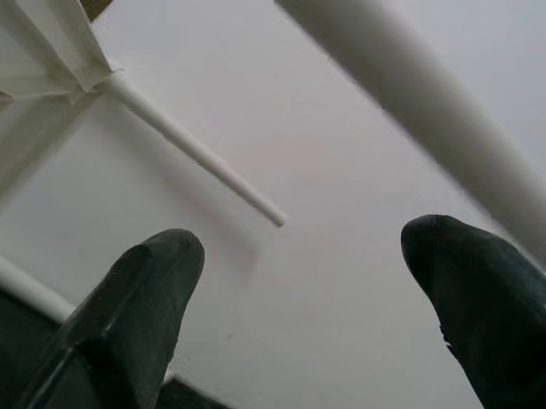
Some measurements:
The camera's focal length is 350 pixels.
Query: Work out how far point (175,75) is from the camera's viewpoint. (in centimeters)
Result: 52.0 cm
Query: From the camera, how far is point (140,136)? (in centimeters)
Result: 52.9 cm
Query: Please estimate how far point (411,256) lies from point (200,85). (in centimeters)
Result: 49.9 cm
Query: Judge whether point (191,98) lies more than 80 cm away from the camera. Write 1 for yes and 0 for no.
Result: 0
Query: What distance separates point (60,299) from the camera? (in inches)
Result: 19.2 in
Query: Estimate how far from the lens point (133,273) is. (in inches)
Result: 2.7 in
